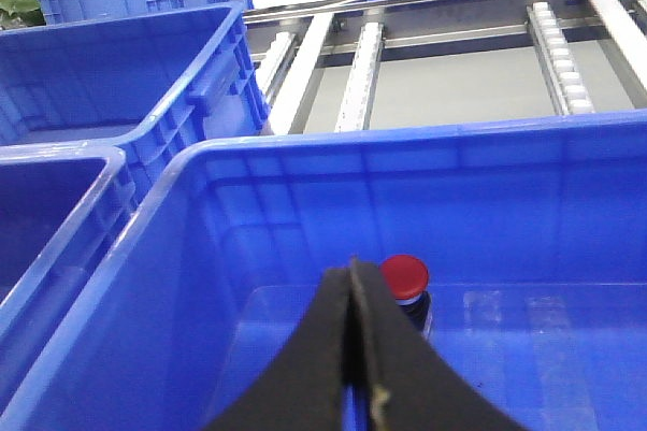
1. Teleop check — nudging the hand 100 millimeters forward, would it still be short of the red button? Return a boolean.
True
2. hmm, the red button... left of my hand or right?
Right
